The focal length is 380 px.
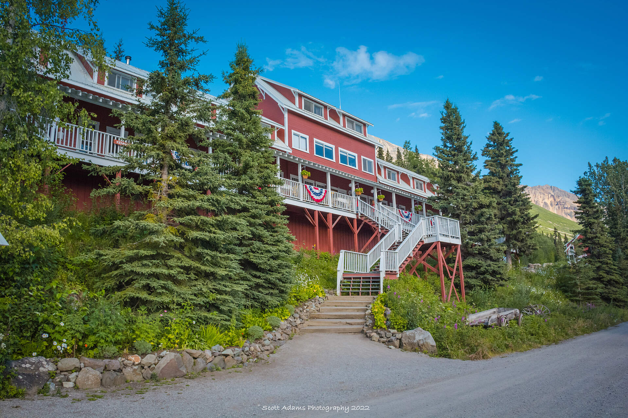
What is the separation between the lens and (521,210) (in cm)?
2775

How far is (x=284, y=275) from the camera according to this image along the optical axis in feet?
40.3

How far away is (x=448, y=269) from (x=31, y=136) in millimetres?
18074

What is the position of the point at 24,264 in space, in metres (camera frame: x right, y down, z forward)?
(-6.35, 1.22, 8.40)

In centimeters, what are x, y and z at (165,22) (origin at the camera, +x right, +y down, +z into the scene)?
(-416, -525, 1073)

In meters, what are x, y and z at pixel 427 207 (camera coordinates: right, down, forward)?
(9.96, -0.10, 33.72)

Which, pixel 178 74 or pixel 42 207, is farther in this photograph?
pixel 178 74

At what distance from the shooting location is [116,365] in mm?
7008

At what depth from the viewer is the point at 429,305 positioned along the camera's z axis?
1305cm

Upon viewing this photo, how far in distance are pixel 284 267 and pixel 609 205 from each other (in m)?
35.7

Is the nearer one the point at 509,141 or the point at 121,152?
the point at 121,152

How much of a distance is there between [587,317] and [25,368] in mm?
21341

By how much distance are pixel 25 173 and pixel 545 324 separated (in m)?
16.5

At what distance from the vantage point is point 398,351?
36.0 feet

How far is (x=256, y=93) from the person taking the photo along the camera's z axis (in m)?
14.3

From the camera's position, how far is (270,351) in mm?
10148

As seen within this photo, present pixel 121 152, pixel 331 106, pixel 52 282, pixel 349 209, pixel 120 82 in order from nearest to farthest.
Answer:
1. pixel 52 282
2. pixel 121 152
3. pixel 120 82
4. pixel 349 209
5. pixel 331 106

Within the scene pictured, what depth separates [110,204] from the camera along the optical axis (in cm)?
1444

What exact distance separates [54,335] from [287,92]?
21621mm

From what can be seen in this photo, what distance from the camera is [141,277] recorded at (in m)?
8.66

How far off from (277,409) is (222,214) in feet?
18.8

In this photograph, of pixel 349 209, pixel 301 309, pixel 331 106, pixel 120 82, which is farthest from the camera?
pixel 331 106

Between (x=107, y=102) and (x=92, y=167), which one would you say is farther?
(x=107, y=102)
